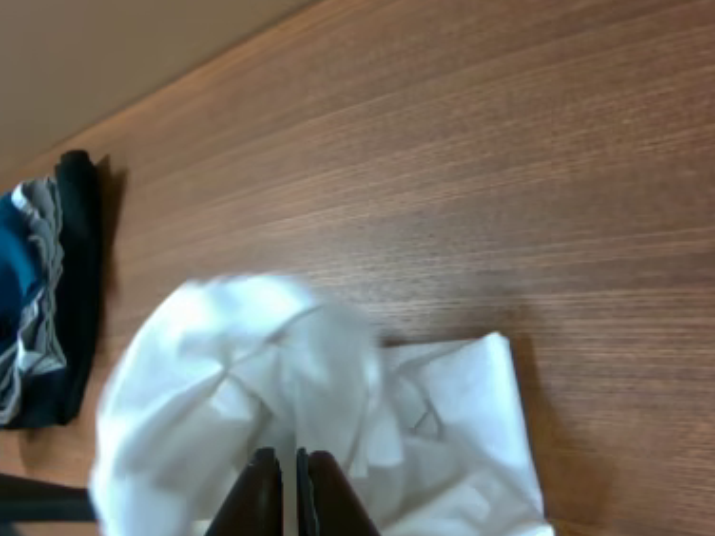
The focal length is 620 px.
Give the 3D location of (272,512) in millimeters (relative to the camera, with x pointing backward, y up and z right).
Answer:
(-71, -28, -10)

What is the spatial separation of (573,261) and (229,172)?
27.9cm

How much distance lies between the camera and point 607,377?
0.28 m

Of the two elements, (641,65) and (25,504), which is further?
(641,65)

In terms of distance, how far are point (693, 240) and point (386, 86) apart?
0.20 metres

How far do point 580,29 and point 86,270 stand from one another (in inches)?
18.12

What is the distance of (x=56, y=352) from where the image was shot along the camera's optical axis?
53.2 centimetres

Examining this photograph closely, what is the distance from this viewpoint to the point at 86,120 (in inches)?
25.37

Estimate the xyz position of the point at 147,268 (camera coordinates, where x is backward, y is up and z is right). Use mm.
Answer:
(-524, -1, -184)

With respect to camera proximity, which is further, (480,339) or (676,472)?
(480,339)

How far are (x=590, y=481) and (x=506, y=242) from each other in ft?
0.38

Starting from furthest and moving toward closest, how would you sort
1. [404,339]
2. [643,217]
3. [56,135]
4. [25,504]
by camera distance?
[56,135], [404,339], [643,217], [25,504]

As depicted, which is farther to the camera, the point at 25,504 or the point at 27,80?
the point at 27,80

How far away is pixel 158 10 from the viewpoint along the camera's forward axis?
1.494 feet

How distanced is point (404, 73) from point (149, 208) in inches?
10.94

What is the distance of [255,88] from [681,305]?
0.34m

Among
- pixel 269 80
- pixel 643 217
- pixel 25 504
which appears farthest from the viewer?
pixel 269 80

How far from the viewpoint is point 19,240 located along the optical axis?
531 millimetres

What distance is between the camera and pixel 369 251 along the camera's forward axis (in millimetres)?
371

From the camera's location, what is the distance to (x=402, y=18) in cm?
39.0

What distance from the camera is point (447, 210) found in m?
0.34

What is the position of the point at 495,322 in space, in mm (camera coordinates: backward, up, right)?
(-313, -27, 67)

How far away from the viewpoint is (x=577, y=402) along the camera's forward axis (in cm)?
28.2
